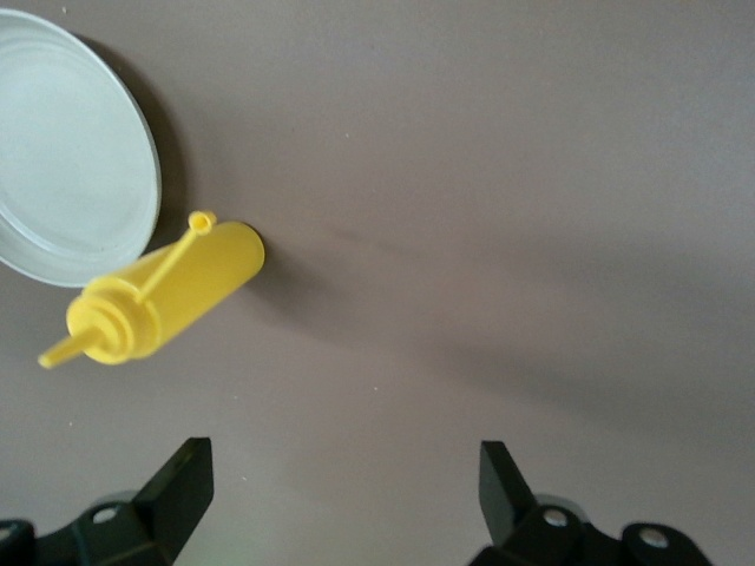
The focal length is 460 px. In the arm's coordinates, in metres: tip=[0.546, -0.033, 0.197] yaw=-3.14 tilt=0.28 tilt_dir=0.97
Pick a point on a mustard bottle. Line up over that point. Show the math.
Mustard bottle: pixel (159, 294)
Where the gripper would land: (405, 277)
Offset right in the picture: about -0.115 m
Offset up in the picture: about 0.028 m (measured parallel to the ground, though from here the point appears below the landing spot)
Picture right, in the arm's axes = (cos(yaw), sin(yaw)) = (cos(-3.14), sin(-3.14)) = (-1.000, -0.002)
Picture up, in the arm's axes = (-sin(yaw), cos(yaw)) = (0.002, -1.000)
Move = offset right * picture right + offset up * picture up = -0.115 * (-1.000, -0.002) + 0.028 * (0.002, -1.000) = (0.115, -0.028) m
New position = tip + move = (0.546, -0.033) + (0.115, -0.028) = (0.661, -0.061) m
Distance to move = sqrt(0.115^2 + (-0.028)^2) = 0.118 m
Lined up before moving (within 0.02 m)? 0.118 >= 0.02, so no
